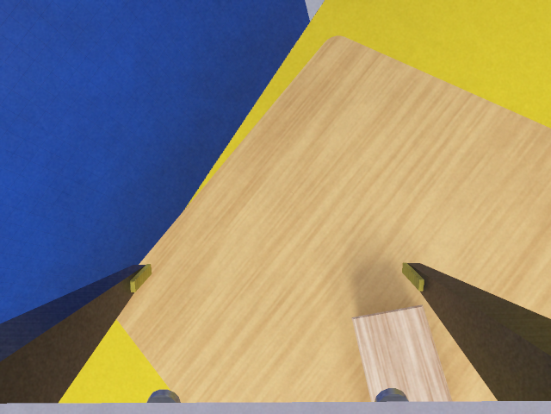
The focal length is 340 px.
Query: Which is nearer to us in this shot, the surface at <260, 301> or the surface at <380, 329>?
Result: The surface at <380, 329>
Query: What depth does the camera see the surface at <462, 191> at, in centimetres? No need to be exact.
Result: 29cm
Query: Where along the depth axis is the block @ <400, 354>, counting from the camera, in centimetres? No need to be exact.
Result: 22cm
Query: What's the camera's distance to the surface at <253, 215>, in centimetres? No need to be exact.
Result: 33cm
Query: Along the viewing direction, how far away is the surface at <287, 323>, in centimetres? No need to be exact.
Result: 29cm
